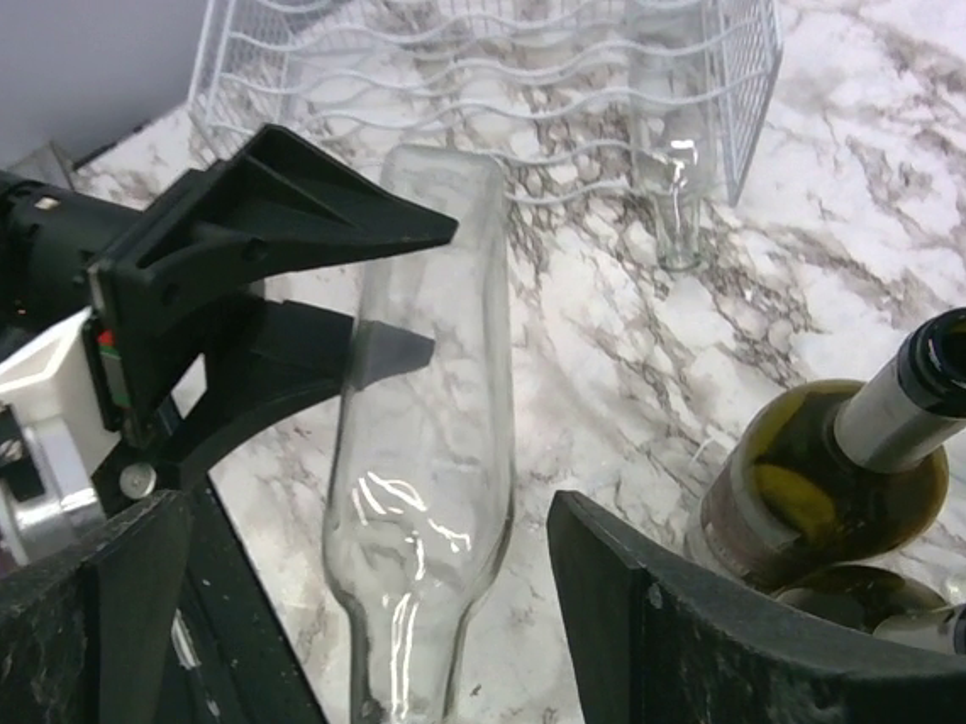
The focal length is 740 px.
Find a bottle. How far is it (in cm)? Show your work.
Position in the image: (829, 487)
Endpoints: (826, 381), (906, 542)
Size in the image = √((906 - 826)² + (542 - 381)²) = 180 px
Physical size ≈ 6.6 cm
Distance from the camera = focal length · physical size / size in the image = 740 · 6.6 / 180 = 27.1 cm
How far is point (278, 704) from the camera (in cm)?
48.4
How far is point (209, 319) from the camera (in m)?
0.278
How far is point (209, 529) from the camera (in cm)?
53.9
